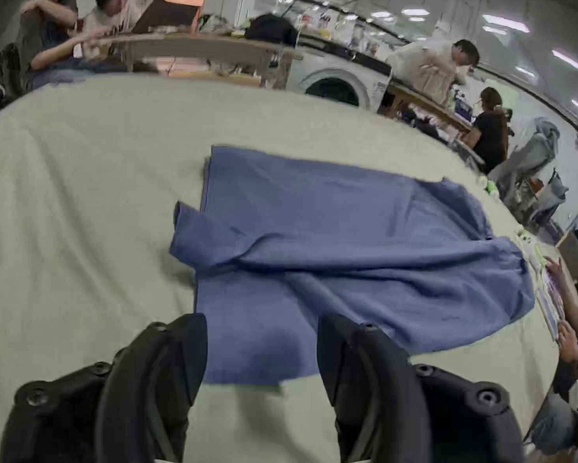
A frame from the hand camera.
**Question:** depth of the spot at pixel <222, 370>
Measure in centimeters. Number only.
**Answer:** 10.9

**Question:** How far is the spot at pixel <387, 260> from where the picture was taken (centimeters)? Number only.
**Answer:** 17.8

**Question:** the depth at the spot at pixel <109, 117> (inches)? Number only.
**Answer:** 9.8

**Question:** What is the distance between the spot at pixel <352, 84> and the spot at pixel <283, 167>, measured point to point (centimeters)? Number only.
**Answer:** 115.2

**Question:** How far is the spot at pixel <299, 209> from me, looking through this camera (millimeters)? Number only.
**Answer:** 210

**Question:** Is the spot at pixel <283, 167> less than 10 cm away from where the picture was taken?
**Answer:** No.

